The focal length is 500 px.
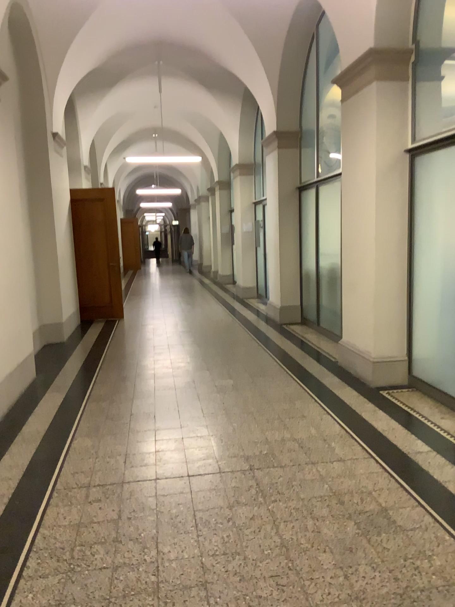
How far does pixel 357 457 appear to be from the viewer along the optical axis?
3277 mm

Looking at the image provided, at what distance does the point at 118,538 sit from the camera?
2.50 metres

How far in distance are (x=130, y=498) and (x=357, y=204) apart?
3.44 m

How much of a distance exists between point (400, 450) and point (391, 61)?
3320 mm

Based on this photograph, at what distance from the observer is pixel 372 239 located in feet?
15.5

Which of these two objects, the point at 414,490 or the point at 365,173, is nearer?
the point at 414,490

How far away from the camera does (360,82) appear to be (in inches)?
186

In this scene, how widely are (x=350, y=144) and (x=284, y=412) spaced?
2.71 metres

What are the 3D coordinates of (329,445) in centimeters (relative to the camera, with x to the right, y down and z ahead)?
(70, 99, 348)

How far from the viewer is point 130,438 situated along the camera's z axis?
12.1ft

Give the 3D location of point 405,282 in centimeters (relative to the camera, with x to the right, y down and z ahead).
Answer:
(170, -19, 485)

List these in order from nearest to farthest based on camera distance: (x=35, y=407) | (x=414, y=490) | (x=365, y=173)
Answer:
(x=414, y=490) → (x=35, y=407) → (x=365, y=173)

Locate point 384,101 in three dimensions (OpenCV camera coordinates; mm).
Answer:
(1396, -1793, 4531)

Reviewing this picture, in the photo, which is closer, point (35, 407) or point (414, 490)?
point (414, 490)

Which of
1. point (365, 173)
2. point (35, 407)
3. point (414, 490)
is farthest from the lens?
point (365, 173)

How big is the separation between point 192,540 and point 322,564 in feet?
2.07

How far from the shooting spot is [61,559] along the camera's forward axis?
7.73 feet

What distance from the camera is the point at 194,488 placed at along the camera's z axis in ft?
9.68

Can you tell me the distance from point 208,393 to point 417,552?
2577mm

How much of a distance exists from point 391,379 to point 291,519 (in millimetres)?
2465

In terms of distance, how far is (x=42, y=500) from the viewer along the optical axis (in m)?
2.88

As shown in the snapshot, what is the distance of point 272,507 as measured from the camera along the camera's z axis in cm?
272
